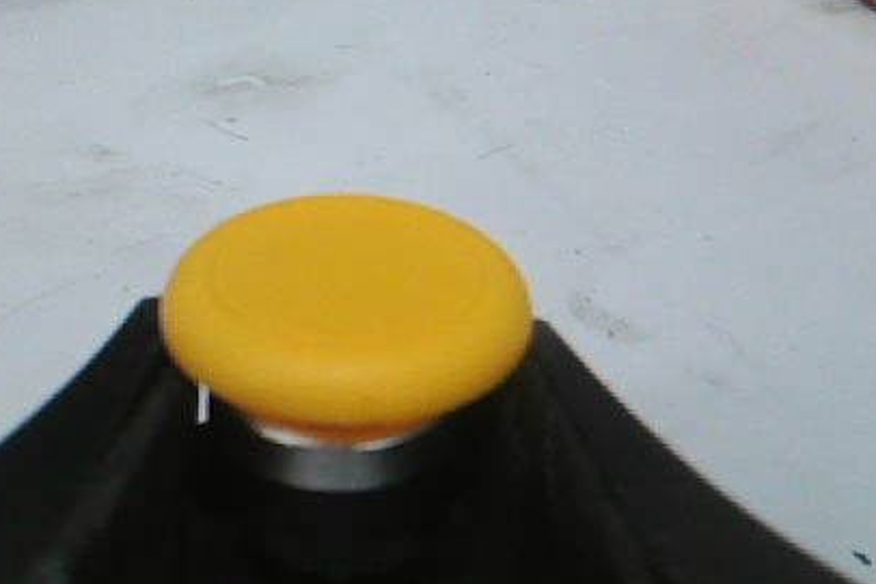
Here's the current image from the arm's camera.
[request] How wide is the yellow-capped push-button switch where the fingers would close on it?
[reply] 0.037 m.
